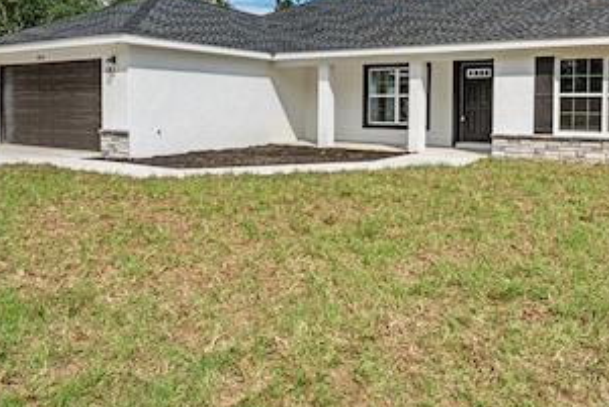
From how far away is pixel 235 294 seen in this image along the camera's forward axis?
4636mm

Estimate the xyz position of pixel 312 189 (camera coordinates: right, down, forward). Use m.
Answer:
(0.16, -0.25, 7.85)

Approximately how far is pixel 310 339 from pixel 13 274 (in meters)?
2.84

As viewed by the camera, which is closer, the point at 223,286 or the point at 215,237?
the point at 223,286

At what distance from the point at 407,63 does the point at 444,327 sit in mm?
9572

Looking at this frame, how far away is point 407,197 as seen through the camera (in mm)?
7333

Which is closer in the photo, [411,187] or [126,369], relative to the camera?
[126,369]

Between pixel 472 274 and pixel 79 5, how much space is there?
21.1m

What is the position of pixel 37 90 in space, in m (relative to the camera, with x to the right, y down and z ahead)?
(-6.45, -2.88, 13.57)

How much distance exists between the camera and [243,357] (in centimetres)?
379

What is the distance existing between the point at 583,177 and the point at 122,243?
7002 mm

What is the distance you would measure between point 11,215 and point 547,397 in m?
6.07

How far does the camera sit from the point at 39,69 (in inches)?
528

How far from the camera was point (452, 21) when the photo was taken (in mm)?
12054

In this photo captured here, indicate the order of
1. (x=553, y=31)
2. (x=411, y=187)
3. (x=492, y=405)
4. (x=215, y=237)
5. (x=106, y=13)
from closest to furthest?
(x=492, y=405) < (x=215, y=237) < (x=411, y=187) < (x=553, y=31) < (x=106, y=13)

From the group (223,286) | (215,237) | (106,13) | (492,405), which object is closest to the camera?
(492,405)

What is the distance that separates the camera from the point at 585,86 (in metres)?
9.86

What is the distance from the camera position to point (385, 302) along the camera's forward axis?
4391 mm

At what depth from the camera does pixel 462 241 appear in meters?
5.62

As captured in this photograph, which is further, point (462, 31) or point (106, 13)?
point (106, 13)

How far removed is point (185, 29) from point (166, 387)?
10197 millimetres

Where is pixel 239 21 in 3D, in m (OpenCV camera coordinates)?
(-1.80, -5.26, 14.90)

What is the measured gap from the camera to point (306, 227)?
20.2ft
